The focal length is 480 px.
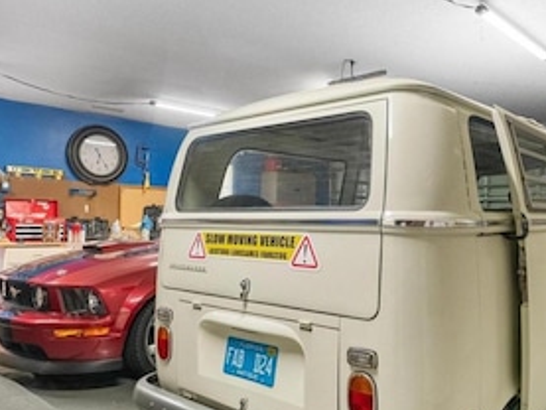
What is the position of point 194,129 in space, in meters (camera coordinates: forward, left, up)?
(2.66, 0.39, 0.41)

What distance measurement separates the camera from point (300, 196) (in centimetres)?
216

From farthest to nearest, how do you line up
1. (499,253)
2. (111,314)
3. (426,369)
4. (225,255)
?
(111,314) → (225,255) → (499,253) → (426,369)

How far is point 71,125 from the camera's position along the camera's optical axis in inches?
307

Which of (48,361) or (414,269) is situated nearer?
(414,269)

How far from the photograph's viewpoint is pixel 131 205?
25.6 ft

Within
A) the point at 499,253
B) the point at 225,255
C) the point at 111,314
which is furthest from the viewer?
the point at 111,314

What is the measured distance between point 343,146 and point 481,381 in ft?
3.43

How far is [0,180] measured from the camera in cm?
684

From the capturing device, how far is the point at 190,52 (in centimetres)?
497

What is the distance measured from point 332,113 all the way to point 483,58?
11.7ft

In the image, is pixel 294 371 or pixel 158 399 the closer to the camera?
pixel 294 371

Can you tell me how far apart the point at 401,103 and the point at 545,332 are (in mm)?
1222

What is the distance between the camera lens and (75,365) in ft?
12.7

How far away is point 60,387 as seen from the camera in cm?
424

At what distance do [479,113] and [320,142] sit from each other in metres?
0.70

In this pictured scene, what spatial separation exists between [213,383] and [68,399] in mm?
2274

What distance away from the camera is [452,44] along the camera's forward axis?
4372mm

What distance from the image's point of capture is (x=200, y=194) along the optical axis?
2.61 metres

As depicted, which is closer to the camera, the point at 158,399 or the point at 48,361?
the point at 158,399

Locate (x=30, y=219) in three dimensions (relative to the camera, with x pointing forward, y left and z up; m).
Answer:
(6.74, 3.06, -0.18)

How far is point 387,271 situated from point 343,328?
28 cm

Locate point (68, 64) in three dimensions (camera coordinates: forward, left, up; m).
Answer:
(5.53, 2.15, 1.53)
